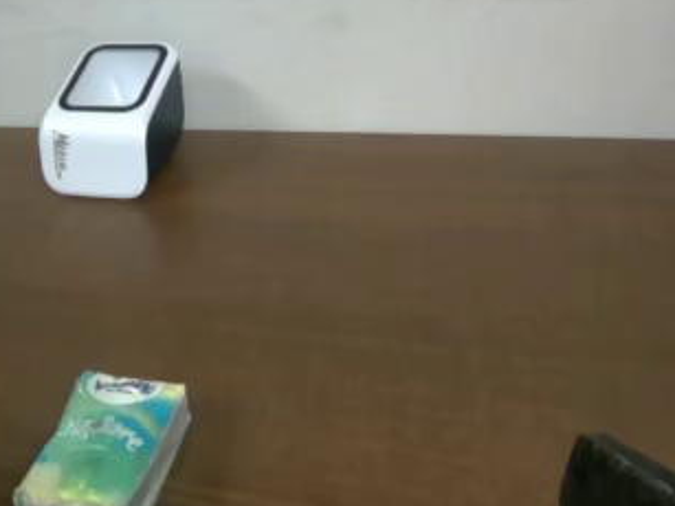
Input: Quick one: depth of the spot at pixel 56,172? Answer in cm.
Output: Roughly 52.8 centimetres
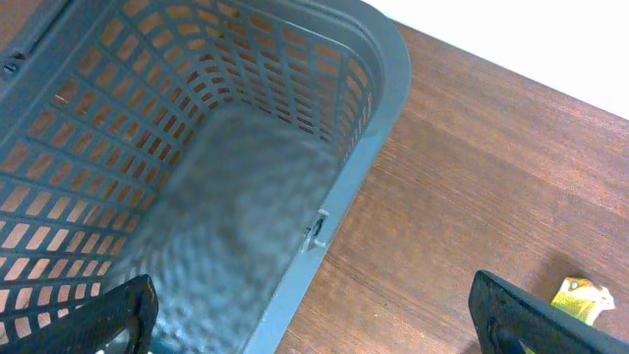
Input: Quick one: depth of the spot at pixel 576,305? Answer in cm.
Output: Roughly 40.6 centimetres
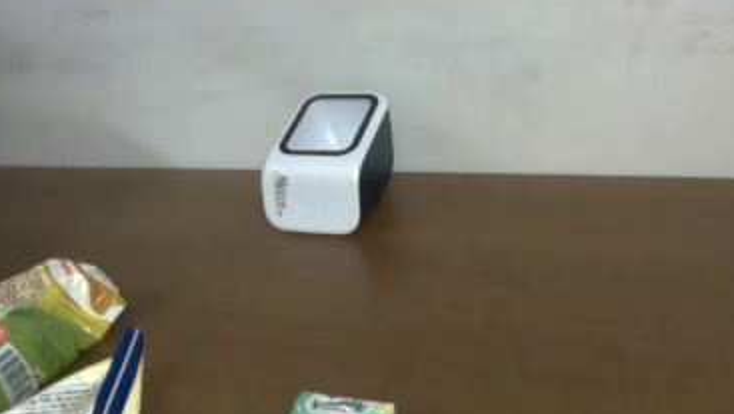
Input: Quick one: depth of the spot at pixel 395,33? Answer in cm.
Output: Roughly 61.1 centimetres
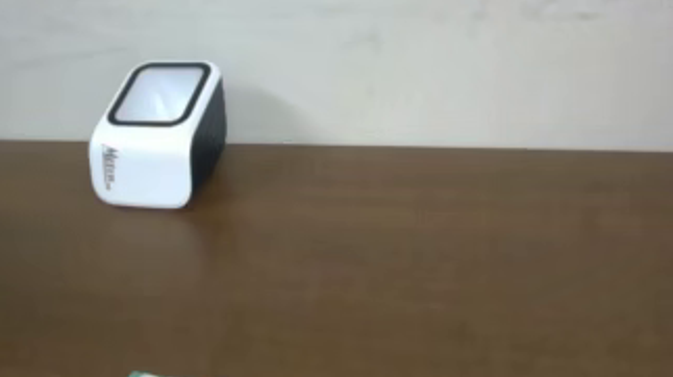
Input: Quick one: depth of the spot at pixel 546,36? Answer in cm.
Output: Roughly 57.6 centimetres
